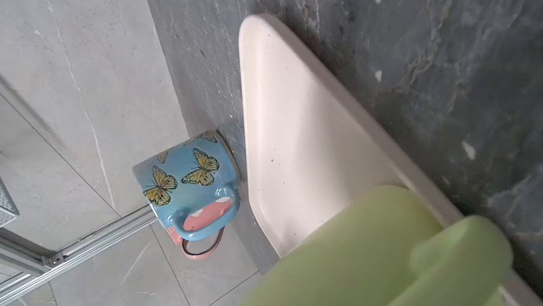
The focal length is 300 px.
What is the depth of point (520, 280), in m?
0.10
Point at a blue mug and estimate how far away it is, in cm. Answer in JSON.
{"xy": [189, 177], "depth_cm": 37.2}
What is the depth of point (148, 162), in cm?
37.2
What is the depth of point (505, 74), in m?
0.09
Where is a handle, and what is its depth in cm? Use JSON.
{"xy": [192, 235], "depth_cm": 36.4}
